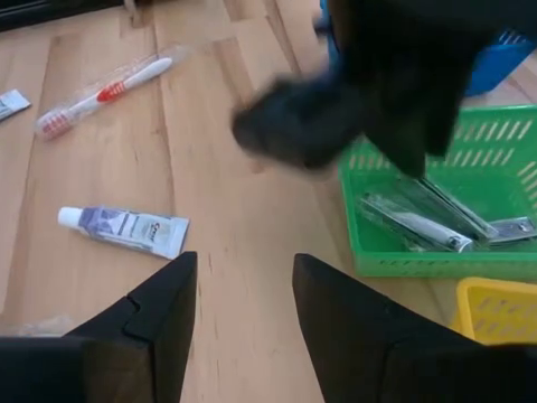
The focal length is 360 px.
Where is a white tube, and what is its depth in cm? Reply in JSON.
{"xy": [148, 233], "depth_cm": 27.8}
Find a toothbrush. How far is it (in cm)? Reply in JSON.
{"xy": [56, 122], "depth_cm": 36.4}
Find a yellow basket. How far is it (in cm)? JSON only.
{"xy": [510, 312], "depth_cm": 19.0}
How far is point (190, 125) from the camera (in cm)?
35.0
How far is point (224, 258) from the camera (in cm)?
27.0
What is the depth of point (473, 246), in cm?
23.1
